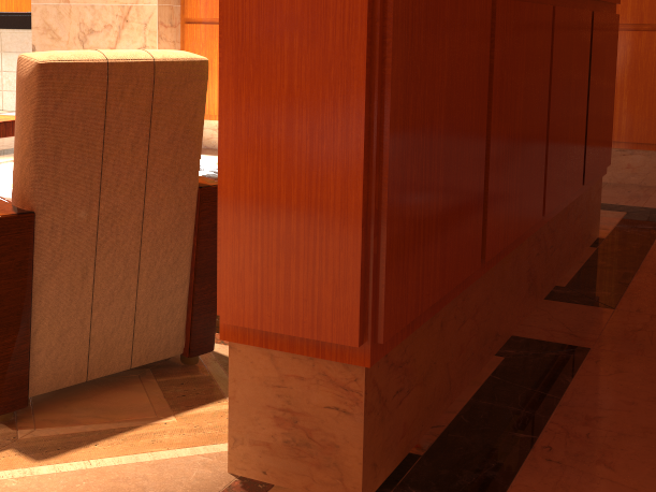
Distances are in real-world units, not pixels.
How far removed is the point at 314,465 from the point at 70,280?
0.82 metres

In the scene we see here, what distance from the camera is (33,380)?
2.52 metres

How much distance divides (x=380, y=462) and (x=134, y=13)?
6128mm

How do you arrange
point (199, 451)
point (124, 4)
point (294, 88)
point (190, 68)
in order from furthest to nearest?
point (124, 4), point (190, 68), point (199, 451), point (294, 88)

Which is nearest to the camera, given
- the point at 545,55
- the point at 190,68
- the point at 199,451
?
the point at 199,451

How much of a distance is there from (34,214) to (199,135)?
1.75ft

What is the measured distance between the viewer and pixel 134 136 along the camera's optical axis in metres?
2.50

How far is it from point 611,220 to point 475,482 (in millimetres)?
3371

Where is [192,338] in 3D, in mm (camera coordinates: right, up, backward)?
(-405, -276, -2875)

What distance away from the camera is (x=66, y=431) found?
2470mm

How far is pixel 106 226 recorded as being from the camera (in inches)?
99.6

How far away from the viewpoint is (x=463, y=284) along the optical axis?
265 centimetres

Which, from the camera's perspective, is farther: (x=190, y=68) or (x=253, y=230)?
(x=190, y=68)

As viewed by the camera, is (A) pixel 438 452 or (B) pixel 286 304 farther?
(A) pixel 438 452

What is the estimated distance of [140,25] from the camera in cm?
761

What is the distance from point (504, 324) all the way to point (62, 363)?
1.44 m

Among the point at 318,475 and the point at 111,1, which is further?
the point at 111,1

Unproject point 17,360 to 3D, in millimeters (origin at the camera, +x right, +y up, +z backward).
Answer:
(-791, -290, -2441)

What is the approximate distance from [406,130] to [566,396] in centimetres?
114

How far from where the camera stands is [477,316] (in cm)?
288

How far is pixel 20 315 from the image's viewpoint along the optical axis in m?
2.41

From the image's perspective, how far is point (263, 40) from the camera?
6.48 ft

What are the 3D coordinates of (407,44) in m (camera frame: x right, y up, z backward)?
(0.17, 0.43, -1.99)
